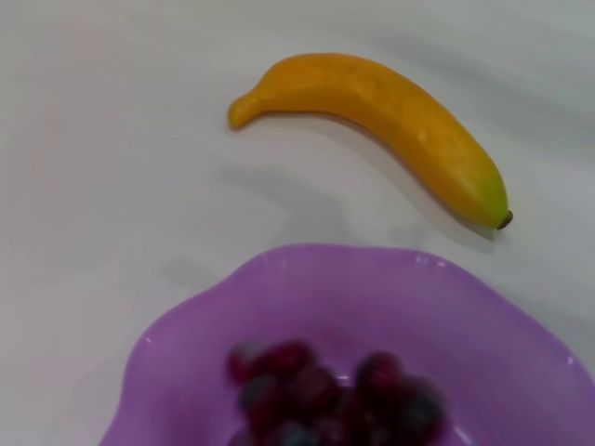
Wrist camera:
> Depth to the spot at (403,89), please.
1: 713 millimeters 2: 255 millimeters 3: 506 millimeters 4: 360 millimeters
4: 360 millimeters
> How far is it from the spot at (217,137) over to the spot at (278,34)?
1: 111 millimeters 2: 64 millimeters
1: 111 millimeters
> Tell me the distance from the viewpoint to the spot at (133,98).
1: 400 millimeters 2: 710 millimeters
1: 400 millimeters
